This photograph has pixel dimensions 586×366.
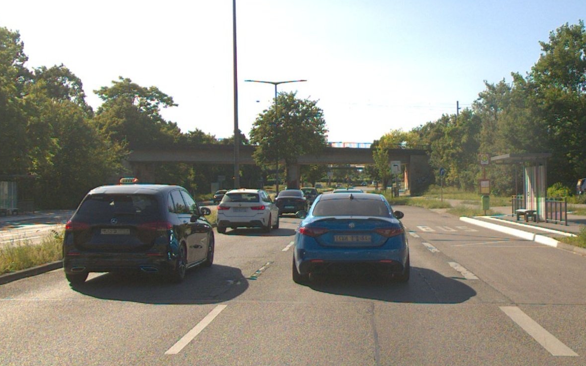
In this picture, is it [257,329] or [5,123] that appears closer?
[257,329]

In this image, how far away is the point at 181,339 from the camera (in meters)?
8.33

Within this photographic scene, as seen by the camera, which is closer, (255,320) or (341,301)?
(255,320)

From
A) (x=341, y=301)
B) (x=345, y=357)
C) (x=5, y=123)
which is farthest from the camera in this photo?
(x=5, y=123)

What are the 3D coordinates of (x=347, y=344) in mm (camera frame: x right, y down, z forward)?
(547, 1546, 8001)

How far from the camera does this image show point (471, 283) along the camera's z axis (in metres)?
12.7

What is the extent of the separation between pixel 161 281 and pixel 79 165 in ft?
210

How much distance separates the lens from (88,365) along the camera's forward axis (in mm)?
7104

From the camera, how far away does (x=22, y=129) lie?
189ft

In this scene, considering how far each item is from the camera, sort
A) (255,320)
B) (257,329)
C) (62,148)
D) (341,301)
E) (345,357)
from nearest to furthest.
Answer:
(345,357), (257,329), (255,320), (341,301), (62,148)

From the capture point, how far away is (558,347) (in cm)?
776

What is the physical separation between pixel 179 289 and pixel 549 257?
9.10 metres

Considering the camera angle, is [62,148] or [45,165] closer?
[45,165]

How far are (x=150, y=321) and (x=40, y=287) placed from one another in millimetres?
3918

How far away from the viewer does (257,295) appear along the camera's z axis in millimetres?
11592

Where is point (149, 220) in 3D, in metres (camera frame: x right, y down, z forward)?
(-2.08, 0.53, 11.95)

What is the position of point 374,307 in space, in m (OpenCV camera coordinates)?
(1.06, 1.55, 10.35)

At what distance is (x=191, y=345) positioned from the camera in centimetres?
807

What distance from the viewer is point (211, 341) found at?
819cm

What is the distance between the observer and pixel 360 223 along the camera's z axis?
459 inches

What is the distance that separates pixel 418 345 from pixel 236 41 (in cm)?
3450

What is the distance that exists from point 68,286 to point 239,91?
1177 inches

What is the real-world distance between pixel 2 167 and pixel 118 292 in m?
53.5
